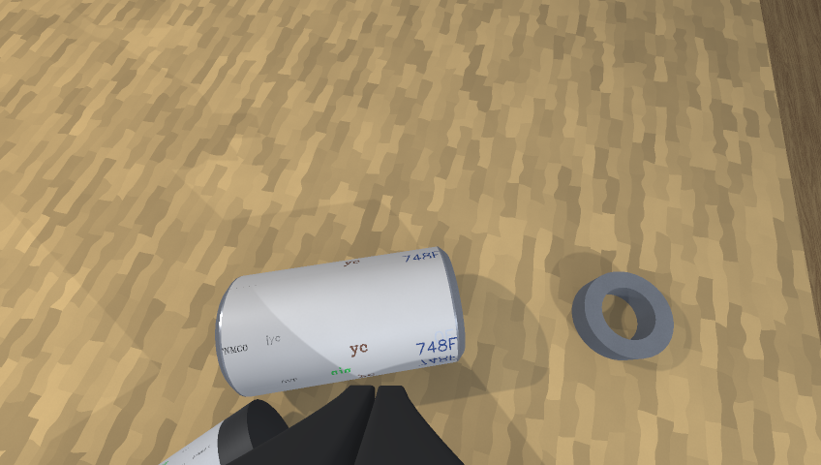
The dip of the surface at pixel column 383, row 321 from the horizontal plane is 19 degrees.
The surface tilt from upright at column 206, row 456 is 60 degrees.
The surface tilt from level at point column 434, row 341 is 44 degrees.
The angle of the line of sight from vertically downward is 23 degrees.
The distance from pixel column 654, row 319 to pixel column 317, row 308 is 0.20 metres.
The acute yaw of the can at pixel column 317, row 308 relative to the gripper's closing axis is 9 degrees.
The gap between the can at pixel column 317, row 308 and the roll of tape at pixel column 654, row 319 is 0.08 metres.
